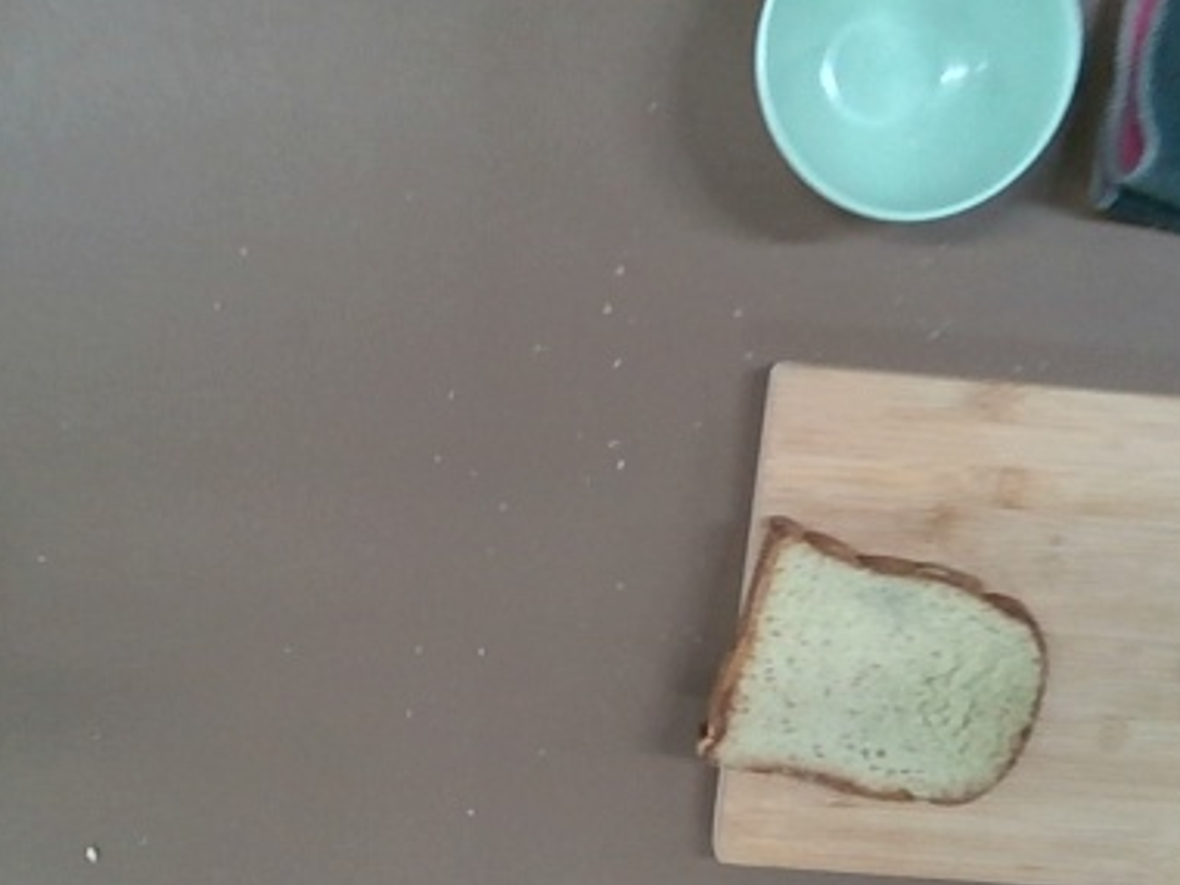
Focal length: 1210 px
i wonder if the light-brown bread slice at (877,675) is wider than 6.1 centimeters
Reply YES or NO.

YES.

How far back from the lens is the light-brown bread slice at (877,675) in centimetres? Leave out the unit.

53.3

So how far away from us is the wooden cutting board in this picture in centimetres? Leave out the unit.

53.1

